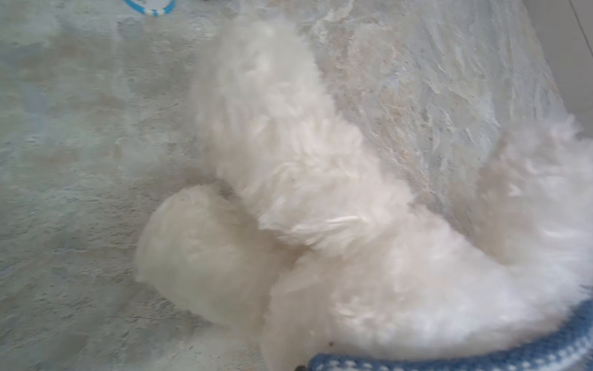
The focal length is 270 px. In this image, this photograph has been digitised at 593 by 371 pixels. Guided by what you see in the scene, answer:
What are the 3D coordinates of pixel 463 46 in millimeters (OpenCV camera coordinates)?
(254, -193, 431)

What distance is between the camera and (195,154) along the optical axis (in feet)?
0.705

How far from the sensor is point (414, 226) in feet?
0.325

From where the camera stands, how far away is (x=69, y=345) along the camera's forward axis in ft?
0.493

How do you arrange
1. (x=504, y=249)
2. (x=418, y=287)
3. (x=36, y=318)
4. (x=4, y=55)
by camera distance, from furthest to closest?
(x=4, y=55) → (x=36, y=318) → (x=504, y=249) → (x=418, y=287)

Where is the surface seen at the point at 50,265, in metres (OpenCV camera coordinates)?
(-0.141, 0.043, 0.160)

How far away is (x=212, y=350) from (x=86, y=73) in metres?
0.196

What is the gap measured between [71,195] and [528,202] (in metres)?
0.244

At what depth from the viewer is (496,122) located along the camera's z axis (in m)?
0.408

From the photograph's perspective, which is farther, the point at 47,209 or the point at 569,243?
the point at 47,209

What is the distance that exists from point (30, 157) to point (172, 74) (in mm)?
105

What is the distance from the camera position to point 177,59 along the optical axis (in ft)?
0.773

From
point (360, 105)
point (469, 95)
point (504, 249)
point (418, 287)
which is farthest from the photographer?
point (469, 95)

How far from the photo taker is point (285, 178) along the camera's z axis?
0.106 m

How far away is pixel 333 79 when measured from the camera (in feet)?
0.977

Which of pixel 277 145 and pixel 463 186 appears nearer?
pixel 277 145

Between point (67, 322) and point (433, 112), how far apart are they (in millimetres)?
395

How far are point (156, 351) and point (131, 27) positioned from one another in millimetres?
219

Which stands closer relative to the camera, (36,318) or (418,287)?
(418,287)

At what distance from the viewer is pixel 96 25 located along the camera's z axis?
220mm

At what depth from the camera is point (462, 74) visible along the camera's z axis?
40.8 centimetres

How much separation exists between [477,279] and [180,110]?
8.55 inches

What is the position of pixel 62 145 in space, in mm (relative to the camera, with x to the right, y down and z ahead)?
(-147, -22, 184)
